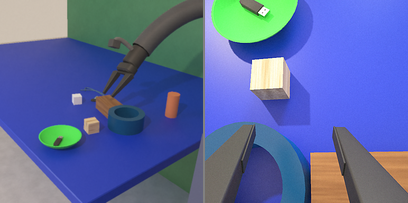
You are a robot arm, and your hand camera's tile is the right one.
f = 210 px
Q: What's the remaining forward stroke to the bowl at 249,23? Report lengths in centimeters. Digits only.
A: 18.4
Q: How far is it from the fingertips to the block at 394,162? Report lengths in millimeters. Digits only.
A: 88
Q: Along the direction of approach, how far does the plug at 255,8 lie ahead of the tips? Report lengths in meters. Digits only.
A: 0.188
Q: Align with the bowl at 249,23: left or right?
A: left
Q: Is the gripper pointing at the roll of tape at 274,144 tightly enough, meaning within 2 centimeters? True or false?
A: False
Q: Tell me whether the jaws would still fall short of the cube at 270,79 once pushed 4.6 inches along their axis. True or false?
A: False
